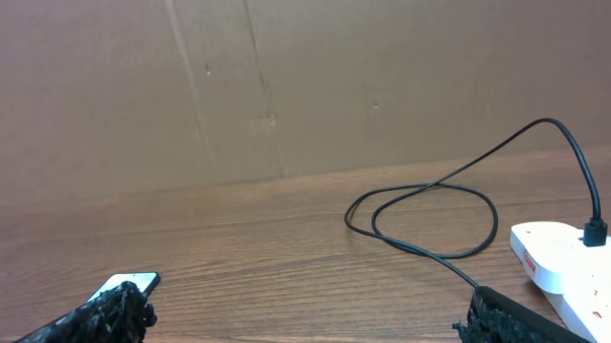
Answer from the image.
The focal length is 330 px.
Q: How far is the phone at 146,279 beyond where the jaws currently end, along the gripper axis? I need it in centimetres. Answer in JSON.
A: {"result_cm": 25.3}
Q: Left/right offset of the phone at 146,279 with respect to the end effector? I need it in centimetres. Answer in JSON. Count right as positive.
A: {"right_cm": -21.0}
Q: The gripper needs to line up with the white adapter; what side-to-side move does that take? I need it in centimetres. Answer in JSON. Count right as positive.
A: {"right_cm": 21.0}
